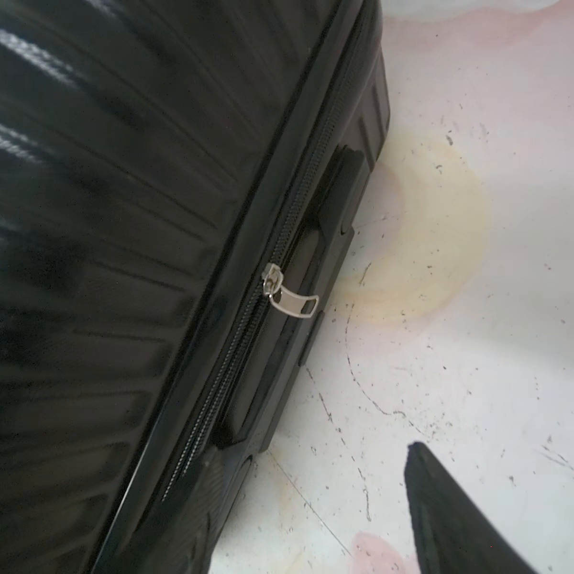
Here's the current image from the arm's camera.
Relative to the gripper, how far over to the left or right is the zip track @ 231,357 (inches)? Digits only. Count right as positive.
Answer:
-1.4
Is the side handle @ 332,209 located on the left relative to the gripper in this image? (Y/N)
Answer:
N
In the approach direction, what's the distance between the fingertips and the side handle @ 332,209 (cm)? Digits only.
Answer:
12.3
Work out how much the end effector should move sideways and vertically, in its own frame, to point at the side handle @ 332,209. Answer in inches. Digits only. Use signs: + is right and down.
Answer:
0.5, -1.6
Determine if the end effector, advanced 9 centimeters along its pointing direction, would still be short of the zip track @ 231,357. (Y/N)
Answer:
N
